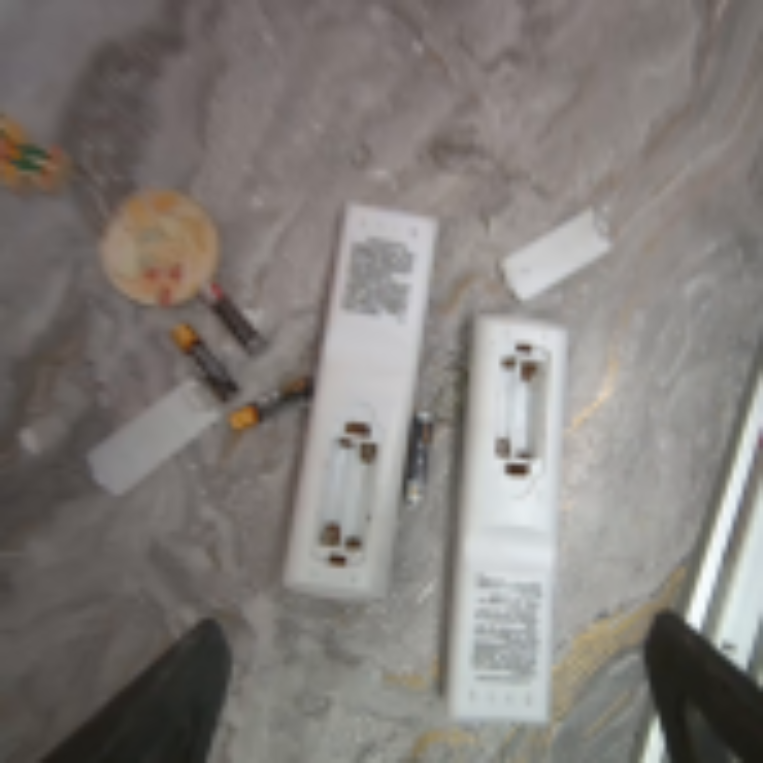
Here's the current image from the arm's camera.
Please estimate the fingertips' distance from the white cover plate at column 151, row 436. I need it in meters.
0.186 m
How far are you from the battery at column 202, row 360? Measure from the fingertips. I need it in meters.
0.179 m
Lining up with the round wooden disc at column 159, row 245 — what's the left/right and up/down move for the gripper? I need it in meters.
0.138 m left; 0.053 m up
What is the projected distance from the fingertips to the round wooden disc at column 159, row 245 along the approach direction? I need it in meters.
0.169 m
